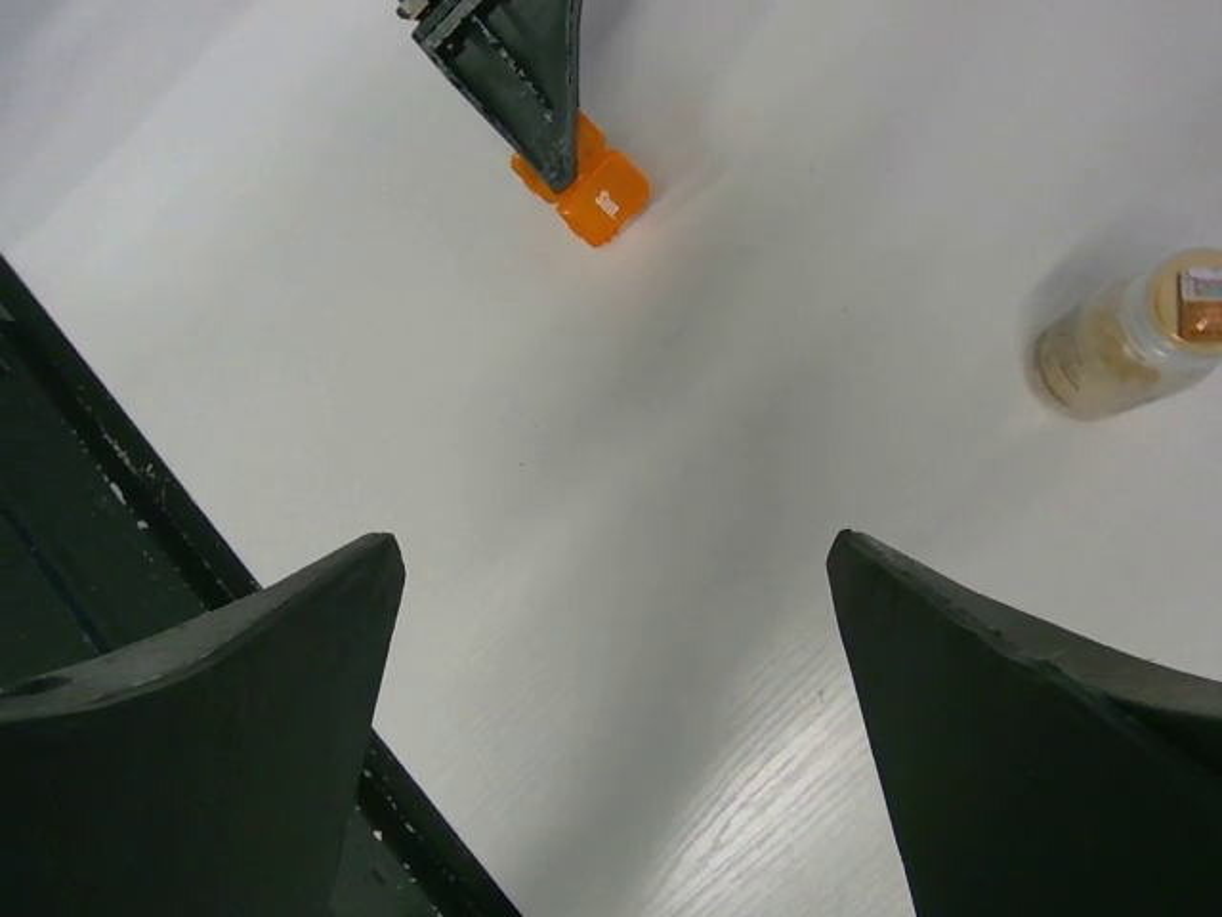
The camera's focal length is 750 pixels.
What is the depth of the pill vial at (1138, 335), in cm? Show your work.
Actual size ≈ 4.7 cm
Edge pixels: (1115, 284), (1165, 396)
Apparent size = √((1165 − 1115)² + (396 − 284)²) = 123 px
Depth = focal length × actual size / apparent size = 750 × 4.7 / 123 = 28.7 cm
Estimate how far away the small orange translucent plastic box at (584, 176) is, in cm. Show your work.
Actual size ≈ 3.8 cm
Edge pixels: (555, 206), (612, 149)
Apparent size = √((612 − 555)² + (206 − 149)²) = 81 px
Depth = focal length × actual size / apparent size = 750 × 3.8 / 81 = 35.2 cm
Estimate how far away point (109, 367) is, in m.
0.429
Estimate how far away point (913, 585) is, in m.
0.111
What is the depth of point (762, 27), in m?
0.391
